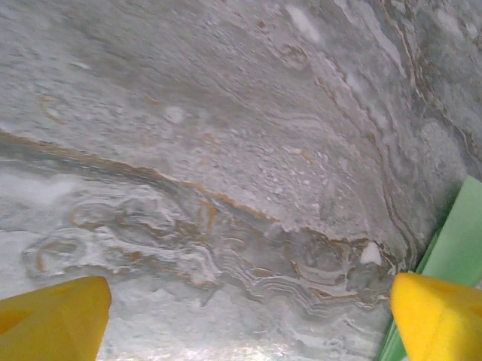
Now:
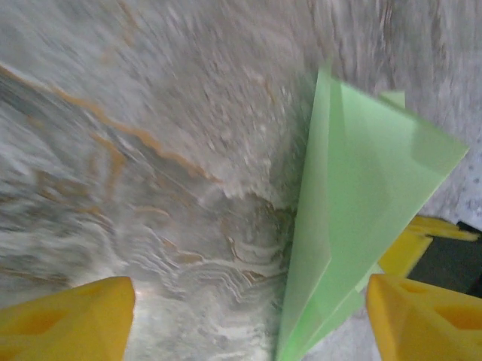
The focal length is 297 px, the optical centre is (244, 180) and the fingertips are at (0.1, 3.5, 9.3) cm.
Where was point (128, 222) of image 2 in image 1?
[220, 247]
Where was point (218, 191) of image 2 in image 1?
[278, 227]
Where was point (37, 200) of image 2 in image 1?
[176, 234]
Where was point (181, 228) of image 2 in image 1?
[254, 252]
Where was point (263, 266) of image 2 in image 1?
[328, 286]
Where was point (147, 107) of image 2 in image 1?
[225, 181]
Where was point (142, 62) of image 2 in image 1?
[220, 159]
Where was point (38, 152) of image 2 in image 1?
[175, 210]
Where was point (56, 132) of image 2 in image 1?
[182, 200]
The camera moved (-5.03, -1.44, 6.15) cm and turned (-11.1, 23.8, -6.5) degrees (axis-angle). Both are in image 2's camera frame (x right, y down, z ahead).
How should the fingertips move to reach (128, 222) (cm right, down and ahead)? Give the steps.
Same point in image 1: (220, 247)
Lens distortion: small
Corrected for the turn = (220, 247) rotated by (11.1, -23.8, 6.5) degrees = (80, 182)
Disparity in x = 80 − 128 = -48 px
Pixels from centre = 80 − 244 = -164 px
Depth = (focal length × move right − pixels from centre × move ahead) / disparity = (297 × (-5.03) − (-164) × 6.15) / (-48) = (-1493.91 − (-1008.6)) / (-48) = -485.31 / (-48) = 10.1 cm
Right of the camera = (x − centre x) × depth / focal length = (128 − 244) × 10.1 / 297 = -3.9 cm
Down from the camera = (y − centre y) × depth / focal length = (222 − 180) × 10.1 / 297 = 1.4 cm
Offset = (right, down, depth) − fingertips = (-3.9, 1.4, 10.1) − (0.1, 3.5, 9.3) = (-4.0, -2.1, 0.8) cm
Is that point where the fingertips would close? maybe
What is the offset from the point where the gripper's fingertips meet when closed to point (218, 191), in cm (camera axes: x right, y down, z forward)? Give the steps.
Same point in image 1: (278, 227)
Lens distortion: small
Corrected for the turn = (278, 227) rotated by (11.1, -23.8, 6.5) degrees = (149, 165)
Disparity in x = 149 − 218 = -69 px
Pixels from centre = 149 − 244 = -95 px
Depth = (focal length × move right − pixels from centre × move ahead) / disparity = (297 × (-5.03) − (-95) × 6.15) / (-69) = (-1493.91 − (-584.25)) / (-69) = -909.66 / (-69) = 13.2 cm
Right of the camera = (x − centre x) × depth / focal length = (218 − 244) × 13.2 / 297 = -1.2 cm
Down from the camera = (y − centre y) × depth / focal length = (191 − 180) × 13.2 / 297 = 0.5 cm
Offset = (right, down, depth) − fingertips = (-1.2, 0.5, 13.2) − (0.1, 3.5, 9.3) = (-1.3, -3.0, 3.9) cm
Is that point where the fingertips would close? no
